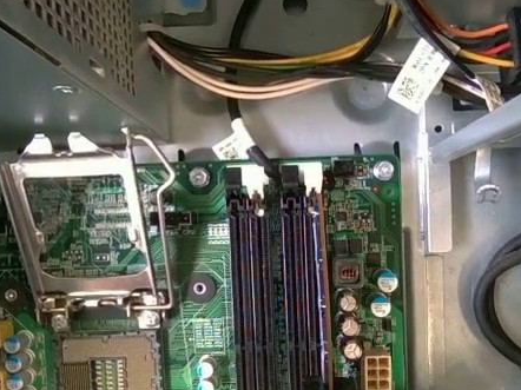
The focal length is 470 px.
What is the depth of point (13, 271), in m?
0.181
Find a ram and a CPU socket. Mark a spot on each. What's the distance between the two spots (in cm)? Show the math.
Ram: pixel (322, 289), depth ≈ 17.5 cm
CPU socket: pixel (110, 383), depth ≈ 18.3 cm
Gap across the image ≈ 9.2 cm
Depth gap = 18.3 - 17.5 = 0.8 cm
Straight-line distance = sqrt(gap across the image^2 + depth gap^2) = sqrt(9.2^2 + 0.8^2) = 9.2 cm
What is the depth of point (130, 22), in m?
0.149
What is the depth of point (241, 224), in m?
0.177
